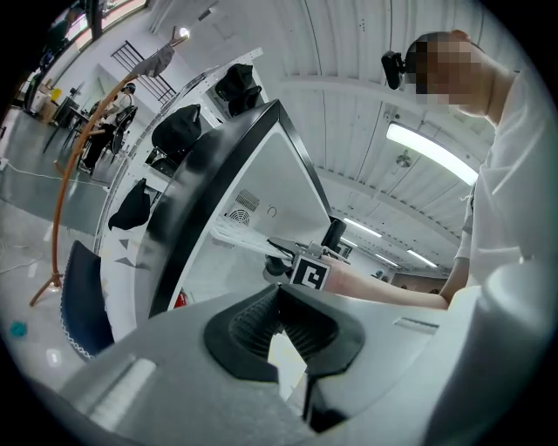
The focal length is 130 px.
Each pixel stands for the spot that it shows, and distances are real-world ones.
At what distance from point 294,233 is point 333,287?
0.31 meters

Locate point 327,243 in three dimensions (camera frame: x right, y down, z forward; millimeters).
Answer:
(170, 80, 433)

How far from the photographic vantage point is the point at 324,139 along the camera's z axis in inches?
79.00

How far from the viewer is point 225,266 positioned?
0.44 metres

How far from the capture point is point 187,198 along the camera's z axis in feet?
0.47

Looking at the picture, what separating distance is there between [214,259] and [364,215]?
4.17 meters

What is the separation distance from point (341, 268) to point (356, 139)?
7.294 feet

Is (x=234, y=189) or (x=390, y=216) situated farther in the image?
(x=390, y=216)

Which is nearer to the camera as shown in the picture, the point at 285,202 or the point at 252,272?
the point at 285,202

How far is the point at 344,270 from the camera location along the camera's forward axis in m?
0.20

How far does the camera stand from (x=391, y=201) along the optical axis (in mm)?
2182

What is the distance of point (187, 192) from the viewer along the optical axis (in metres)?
0.15

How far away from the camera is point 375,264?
3925 millimetres

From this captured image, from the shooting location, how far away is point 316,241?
0.44m

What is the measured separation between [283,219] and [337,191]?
3185mm

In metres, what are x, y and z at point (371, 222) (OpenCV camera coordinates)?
(2.856, 0.072, 3.511)

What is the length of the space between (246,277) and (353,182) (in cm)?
286.7

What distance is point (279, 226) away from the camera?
1.761 ft

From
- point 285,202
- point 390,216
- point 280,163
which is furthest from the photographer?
point 390,216

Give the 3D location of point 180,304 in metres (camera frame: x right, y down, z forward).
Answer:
(-0.190, 0.164, 0.194)

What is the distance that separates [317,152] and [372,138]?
44.81 inches

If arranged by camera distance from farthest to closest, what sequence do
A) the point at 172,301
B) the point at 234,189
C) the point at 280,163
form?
the point at 234,189 > the point at 280,163 > the point at 172,301

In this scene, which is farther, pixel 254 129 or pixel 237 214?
pixel 237 214
